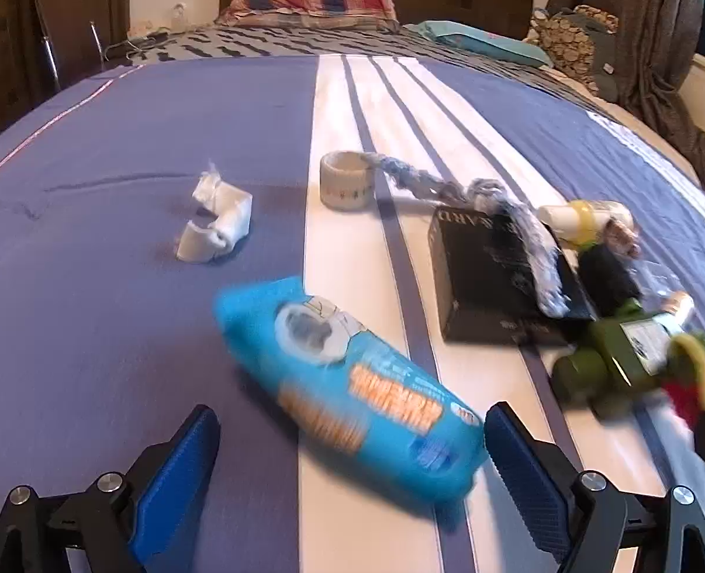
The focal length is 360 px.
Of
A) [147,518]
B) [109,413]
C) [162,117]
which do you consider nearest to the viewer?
[147,518]

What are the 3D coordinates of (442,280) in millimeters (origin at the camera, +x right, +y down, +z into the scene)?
(39, -3, 155)

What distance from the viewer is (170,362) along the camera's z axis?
123 mm

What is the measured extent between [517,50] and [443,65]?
2.727 feet

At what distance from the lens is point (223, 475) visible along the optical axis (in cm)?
9.6

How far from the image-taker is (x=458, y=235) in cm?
16.2

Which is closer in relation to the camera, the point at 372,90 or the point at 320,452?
the point at 320,452

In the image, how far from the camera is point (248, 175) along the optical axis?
0.225 meters

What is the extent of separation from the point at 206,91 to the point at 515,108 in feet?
1.420

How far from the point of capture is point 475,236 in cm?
16.3

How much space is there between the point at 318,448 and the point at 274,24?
1387 mm

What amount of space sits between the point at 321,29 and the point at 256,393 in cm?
134.4

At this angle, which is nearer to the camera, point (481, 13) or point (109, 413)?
point (109, 413)

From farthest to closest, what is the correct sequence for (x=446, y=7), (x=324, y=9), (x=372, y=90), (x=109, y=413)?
(x=446, y=7) → (x=324, y=9) → (x=372, y=90) → (x=109, y=413)

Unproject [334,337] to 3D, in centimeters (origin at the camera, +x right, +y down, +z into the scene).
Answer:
(-0.5, 1.5, 10.8)

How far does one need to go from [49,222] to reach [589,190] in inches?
17.40

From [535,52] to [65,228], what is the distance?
65.01 inches

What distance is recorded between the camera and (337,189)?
19.8 cm

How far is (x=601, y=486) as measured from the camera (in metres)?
0.058

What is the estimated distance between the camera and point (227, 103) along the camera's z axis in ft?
1.115

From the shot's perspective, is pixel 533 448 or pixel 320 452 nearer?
pixel 533 448

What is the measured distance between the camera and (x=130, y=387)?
112mm

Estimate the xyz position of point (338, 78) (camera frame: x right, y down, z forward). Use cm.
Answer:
(-1.9, -29.6, 45.1)
